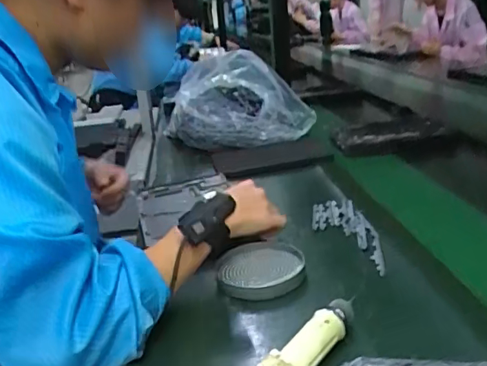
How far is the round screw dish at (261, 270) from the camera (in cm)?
64.4
